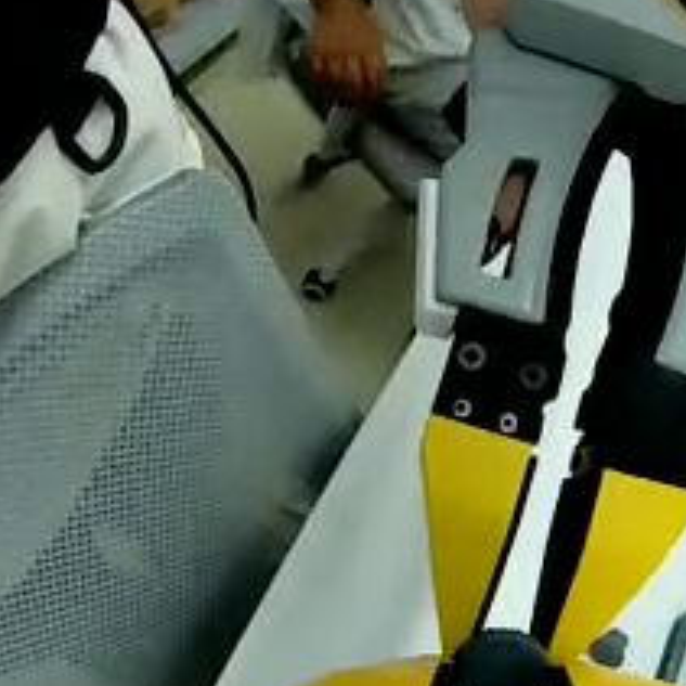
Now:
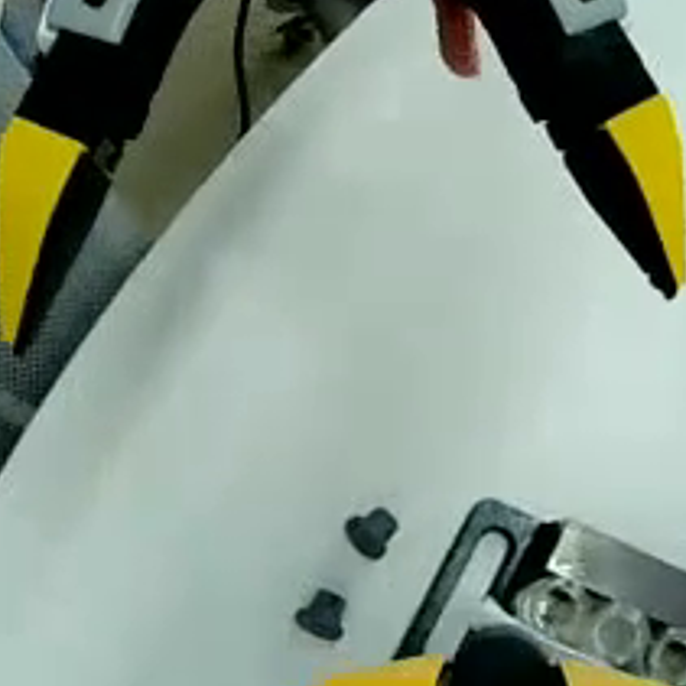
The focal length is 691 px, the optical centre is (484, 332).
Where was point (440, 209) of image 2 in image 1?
hidden
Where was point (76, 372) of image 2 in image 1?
[316, 537]
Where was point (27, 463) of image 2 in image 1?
[278, 623]
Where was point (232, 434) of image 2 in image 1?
hidden
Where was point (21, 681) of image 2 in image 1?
out of view
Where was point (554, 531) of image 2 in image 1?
out of view
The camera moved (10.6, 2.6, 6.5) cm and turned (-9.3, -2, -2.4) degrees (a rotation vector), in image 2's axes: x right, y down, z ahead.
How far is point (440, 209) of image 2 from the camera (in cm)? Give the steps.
Same point in image 1: hidden, so can't triangulate
Depth by eye ≈ 32.1 cm
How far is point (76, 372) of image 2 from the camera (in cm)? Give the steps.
Same point in image 1: (316, 537)
Lens distortion: too large to triangulate
Depth by eye ≈ 26.5 cm
